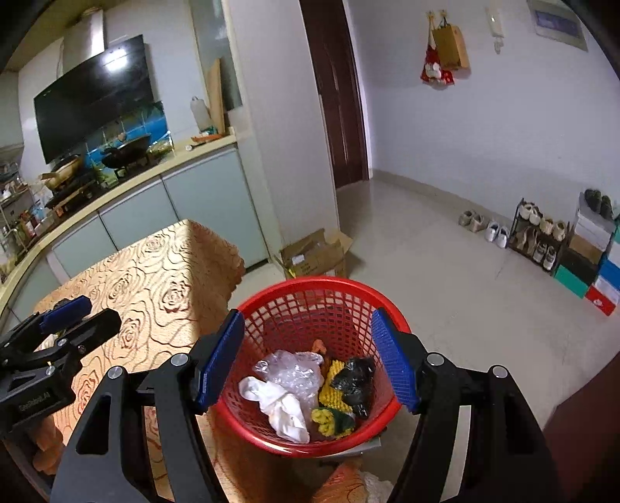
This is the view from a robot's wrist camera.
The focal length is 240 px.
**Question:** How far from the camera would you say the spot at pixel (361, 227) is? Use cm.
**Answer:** 158.9

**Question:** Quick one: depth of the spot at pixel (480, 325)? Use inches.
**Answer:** 32.3

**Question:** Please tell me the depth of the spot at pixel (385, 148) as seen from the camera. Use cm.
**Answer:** 200.5

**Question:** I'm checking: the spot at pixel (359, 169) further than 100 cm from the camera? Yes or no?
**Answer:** Yes.

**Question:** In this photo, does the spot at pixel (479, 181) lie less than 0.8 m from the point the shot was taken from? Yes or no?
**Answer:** No.

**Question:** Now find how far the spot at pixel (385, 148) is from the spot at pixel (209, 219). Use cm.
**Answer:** 172.0

